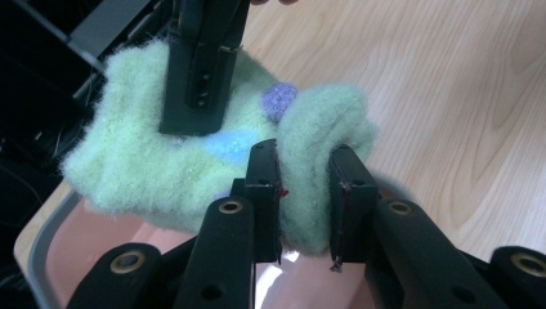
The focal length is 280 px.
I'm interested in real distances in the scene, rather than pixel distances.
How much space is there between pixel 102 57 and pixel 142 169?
1.714 meters

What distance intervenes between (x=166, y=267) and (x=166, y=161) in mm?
40

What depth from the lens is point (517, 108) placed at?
0.734ft

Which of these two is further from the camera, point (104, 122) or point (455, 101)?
point (455, 101)

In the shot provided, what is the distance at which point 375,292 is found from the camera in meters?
0.070

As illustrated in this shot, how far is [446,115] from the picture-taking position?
9.59 inches

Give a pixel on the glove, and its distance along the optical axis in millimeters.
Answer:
[193, 161], 95 millimeters

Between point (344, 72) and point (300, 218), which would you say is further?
point (344, 72)

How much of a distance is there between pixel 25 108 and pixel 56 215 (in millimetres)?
1579

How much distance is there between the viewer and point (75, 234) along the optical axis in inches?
10.20

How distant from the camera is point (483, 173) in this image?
0.212 meters

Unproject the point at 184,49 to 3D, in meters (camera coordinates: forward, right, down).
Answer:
(0.099, -0.031, -0.038)

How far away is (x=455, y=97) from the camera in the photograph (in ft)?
0.813

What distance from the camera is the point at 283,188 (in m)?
0.091

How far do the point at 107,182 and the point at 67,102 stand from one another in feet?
5.744

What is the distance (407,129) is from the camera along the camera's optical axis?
25.1cm

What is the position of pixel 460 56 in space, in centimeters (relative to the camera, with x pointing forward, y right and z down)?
(26.4, 17.8, -9.4)

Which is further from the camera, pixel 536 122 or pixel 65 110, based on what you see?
pixel 65 110
